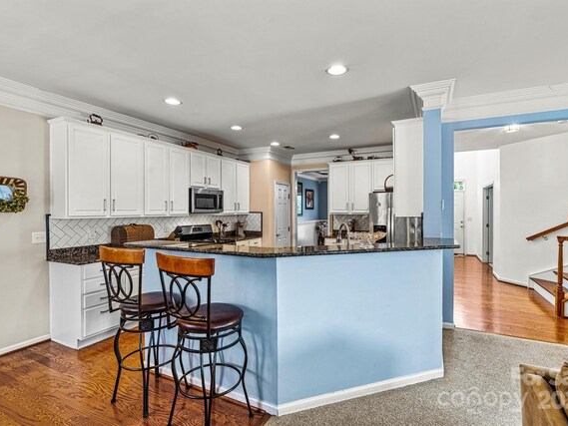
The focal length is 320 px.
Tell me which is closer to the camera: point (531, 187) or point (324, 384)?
point (324, 384)

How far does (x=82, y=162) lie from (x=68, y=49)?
50.8 inches

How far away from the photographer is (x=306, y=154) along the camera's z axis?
6.59 meters

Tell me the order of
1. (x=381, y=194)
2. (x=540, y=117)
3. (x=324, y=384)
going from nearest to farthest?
(x=324, y=384), (x=540, y=117), (x=381, y=194)

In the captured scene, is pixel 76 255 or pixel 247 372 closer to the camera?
pixel 247 372

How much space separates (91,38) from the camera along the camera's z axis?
88.9 inches

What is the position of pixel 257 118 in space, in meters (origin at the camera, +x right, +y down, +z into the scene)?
(-0.34, -1.22, 4.18)

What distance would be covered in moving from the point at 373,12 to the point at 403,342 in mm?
2238

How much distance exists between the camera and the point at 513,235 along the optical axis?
5.57 meters

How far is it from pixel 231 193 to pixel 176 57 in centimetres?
324

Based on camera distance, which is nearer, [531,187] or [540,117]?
[540,117]

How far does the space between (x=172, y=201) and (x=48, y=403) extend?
2.62 meters

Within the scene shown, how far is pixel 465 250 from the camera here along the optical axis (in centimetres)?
849

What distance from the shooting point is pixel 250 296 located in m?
2.21

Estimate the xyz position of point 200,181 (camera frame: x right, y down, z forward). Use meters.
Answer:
(-1.26, -0.48, 4.92)

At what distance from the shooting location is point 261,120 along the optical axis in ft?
14.0

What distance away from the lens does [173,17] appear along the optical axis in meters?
2.01

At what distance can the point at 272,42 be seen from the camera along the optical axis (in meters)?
2.29

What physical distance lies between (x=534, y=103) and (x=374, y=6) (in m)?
2.31

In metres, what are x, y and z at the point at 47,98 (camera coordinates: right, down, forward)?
(-2.37, -1.15, 3.31)

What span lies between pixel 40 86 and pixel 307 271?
309cm

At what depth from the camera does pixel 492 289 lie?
16.9 ft

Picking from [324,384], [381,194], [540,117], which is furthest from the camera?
[381,194]
